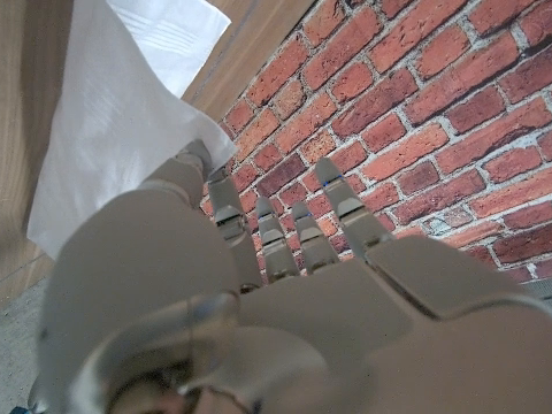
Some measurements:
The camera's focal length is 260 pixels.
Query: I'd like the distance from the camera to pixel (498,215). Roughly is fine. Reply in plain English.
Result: Its depth is about 0.68 metres.
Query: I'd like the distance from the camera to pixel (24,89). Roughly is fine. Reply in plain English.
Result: Its depth is about 0.19 metres.
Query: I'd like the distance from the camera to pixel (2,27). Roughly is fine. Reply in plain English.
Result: Its depth is about 0.15 metres.
